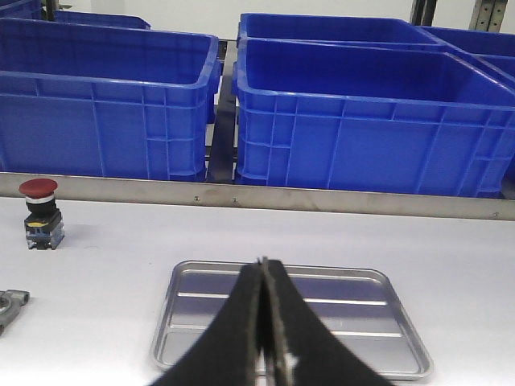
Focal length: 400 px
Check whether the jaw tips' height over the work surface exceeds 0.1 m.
Yes.
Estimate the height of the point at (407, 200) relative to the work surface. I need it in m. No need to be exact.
0.03 m.
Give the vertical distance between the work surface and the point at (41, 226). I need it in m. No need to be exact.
0.03 m.
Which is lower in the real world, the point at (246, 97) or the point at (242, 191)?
The point at (242, 191).
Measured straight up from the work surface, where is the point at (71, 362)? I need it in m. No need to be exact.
0.00 m.
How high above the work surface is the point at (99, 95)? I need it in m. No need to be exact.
0.16 m.
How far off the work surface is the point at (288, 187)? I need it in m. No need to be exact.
0.03 m.
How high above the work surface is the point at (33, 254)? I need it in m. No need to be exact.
0.00 m.
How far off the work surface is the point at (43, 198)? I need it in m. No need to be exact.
0.07 m.
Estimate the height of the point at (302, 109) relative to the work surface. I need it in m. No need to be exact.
0.16 m.
